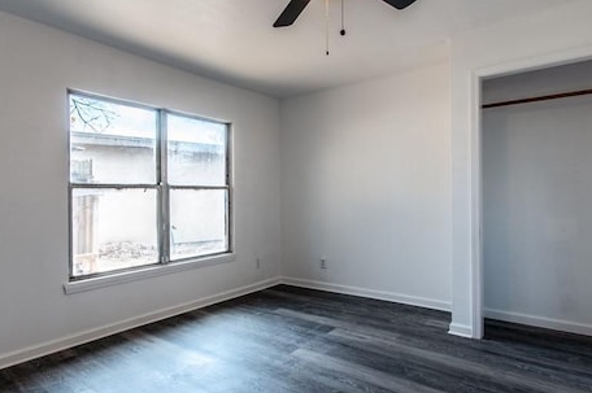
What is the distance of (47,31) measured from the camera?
2.83 m

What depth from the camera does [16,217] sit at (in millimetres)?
2637

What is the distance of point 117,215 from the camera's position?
338 cm

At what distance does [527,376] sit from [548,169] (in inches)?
78.2

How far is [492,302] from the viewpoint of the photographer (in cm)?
400

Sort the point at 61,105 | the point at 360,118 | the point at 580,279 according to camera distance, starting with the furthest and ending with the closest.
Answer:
1. the point at 360,118
2. the point at 580,279
3. the point at 61,105

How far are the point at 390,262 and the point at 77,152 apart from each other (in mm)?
3605

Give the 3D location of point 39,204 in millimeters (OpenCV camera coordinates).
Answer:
(-2106, 63, 2779)

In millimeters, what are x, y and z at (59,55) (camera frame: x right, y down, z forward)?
(-2027, -1209, 2914)

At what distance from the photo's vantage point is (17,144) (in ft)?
8.69

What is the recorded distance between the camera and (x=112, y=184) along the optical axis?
10.9 feet

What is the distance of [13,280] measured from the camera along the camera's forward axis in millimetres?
2610

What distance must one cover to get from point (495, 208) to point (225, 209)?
9.90 feet

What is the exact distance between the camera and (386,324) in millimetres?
3683

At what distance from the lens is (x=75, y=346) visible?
115 inches

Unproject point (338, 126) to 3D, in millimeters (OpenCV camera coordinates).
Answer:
(529, -928, 4927)

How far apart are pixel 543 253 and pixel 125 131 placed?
4222 millimetres

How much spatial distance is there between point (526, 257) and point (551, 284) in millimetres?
302

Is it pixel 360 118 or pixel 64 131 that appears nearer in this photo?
pixel 64 131

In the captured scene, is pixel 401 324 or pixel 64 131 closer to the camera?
pixel 64 131

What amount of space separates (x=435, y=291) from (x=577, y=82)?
240 cm

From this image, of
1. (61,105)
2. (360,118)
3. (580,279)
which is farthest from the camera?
(360,118)

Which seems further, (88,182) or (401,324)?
(401,324)
